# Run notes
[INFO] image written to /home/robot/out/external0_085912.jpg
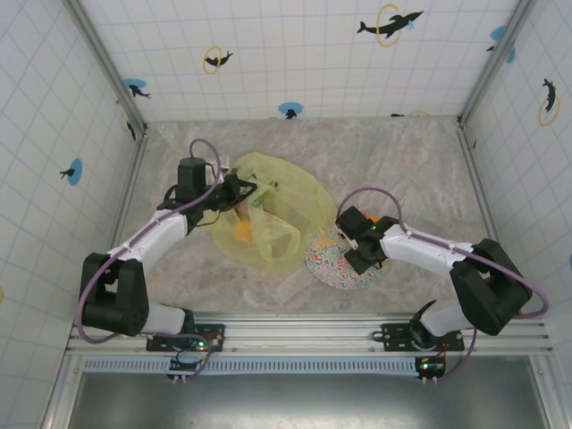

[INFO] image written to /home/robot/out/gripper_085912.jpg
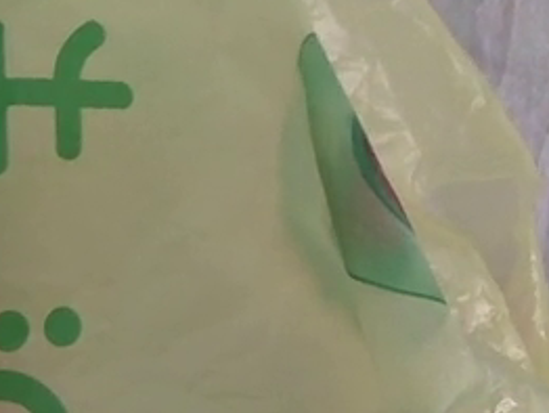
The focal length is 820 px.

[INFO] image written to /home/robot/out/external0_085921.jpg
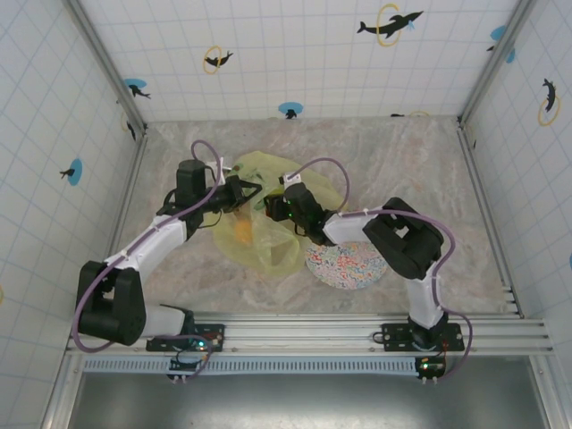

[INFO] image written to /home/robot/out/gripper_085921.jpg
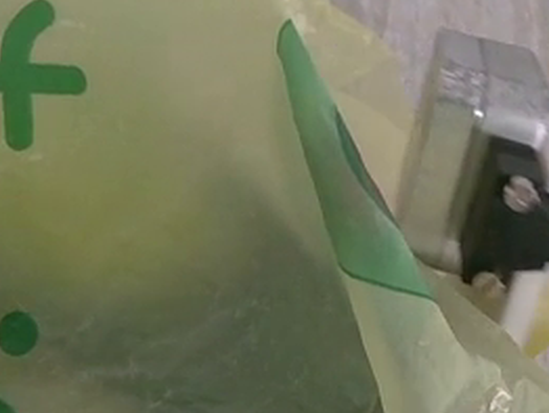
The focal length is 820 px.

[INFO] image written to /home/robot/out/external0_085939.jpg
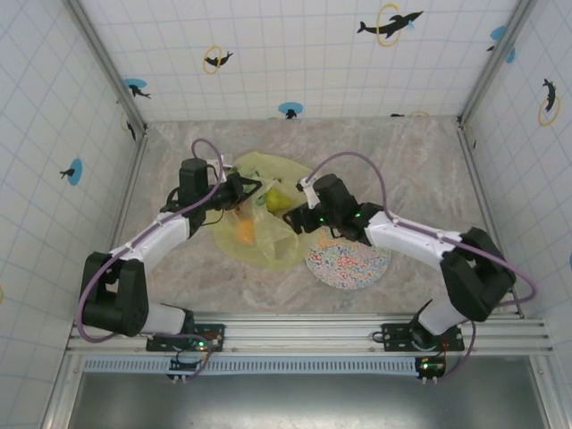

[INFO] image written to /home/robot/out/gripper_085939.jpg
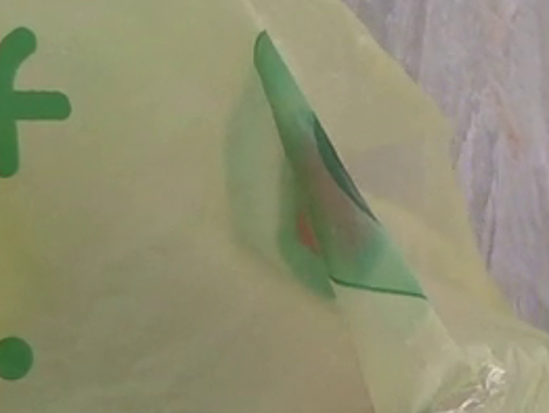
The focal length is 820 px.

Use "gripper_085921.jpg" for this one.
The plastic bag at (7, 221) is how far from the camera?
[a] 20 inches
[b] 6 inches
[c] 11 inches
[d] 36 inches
b
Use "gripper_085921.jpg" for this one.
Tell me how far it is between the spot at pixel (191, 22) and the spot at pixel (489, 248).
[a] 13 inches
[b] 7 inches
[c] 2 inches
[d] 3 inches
d
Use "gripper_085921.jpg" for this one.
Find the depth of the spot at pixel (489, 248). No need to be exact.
6 inches
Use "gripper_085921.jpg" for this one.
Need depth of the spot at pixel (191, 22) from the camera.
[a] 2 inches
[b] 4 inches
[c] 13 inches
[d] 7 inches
d
